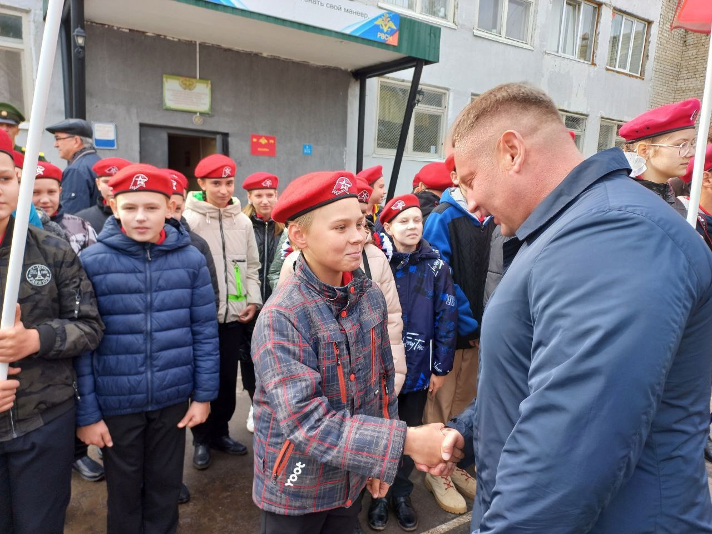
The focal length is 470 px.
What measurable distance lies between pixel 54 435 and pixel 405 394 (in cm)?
190

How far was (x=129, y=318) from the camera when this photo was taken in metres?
2.29

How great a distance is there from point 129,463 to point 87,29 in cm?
640

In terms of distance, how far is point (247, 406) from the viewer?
4.33m

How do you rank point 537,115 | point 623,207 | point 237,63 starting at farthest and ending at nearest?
1. point 237,63
2. point 537,115
3. point 623,207

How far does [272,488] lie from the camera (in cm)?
169

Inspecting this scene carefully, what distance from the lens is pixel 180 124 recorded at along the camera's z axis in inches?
289

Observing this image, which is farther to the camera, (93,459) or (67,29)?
(67,29)

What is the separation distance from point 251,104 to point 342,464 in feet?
24.8

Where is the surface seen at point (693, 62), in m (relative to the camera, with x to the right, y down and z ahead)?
(10.09, -6.12, 13.91)

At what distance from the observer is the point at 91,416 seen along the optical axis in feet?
7.14

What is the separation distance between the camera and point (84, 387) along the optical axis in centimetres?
217

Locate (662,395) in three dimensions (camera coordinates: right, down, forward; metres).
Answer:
(0.58, 0.24, 0.88)

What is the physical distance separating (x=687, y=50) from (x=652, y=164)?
15.0 m

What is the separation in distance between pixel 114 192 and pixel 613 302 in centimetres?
233

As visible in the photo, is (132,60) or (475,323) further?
(132,60)

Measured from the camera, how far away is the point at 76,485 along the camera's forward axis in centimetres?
310

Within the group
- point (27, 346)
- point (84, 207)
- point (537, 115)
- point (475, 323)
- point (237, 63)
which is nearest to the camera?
point (537, 115)

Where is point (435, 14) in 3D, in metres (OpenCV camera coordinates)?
(1.65, -5.22, 9.64)

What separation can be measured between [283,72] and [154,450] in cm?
719

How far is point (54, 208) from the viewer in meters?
3.26

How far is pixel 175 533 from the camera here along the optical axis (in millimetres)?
2570
